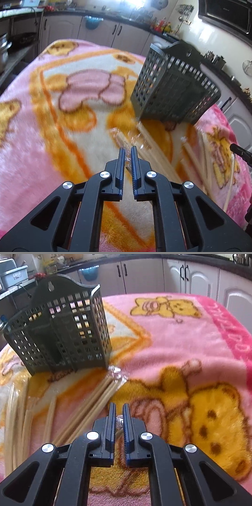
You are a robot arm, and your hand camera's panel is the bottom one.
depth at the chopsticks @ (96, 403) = 19.2 cm
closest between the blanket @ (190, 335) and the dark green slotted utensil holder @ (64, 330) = The dark green slotted utensil holder
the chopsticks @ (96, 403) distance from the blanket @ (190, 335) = 23.1 cm
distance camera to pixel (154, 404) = 18.3 cm
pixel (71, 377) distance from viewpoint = 23.5 cm
